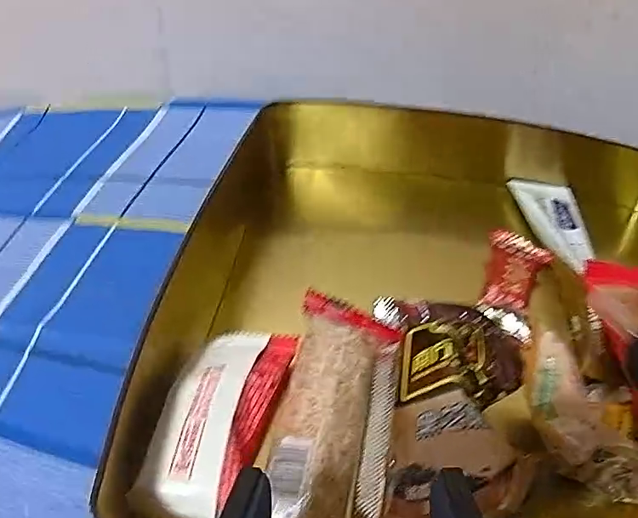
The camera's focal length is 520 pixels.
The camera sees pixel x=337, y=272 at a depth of 0.282 meters.
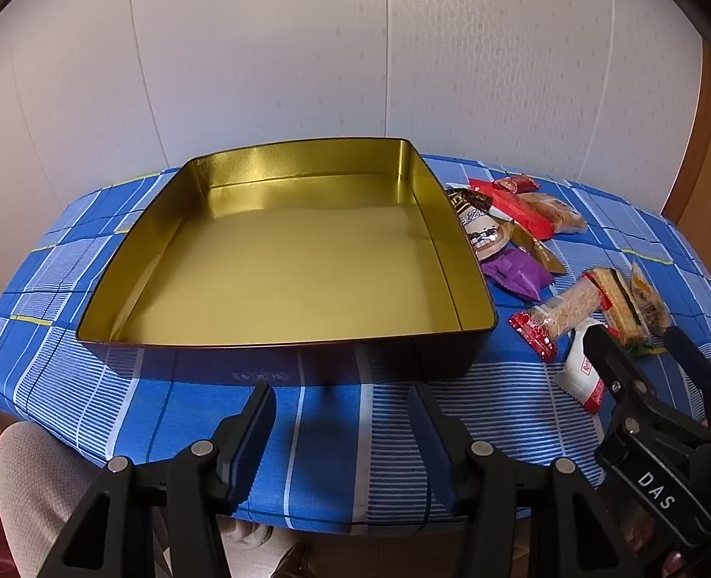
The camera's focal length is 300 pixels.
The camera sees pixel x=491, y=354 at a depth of 0.195 meters.
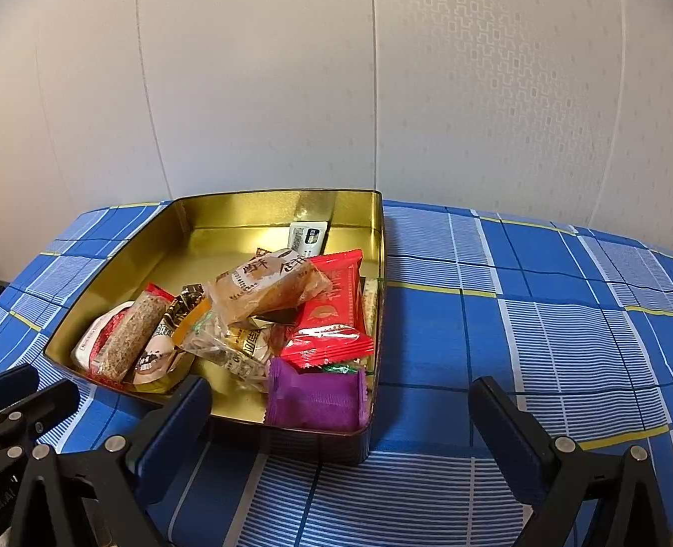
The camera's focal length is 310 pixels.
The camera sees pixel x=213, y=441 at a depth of 0.168 meters.
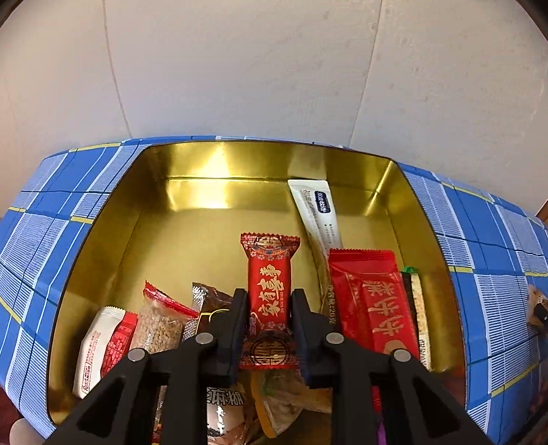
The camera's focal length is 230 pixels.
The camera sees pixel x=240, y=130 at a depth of 0.336 meters.
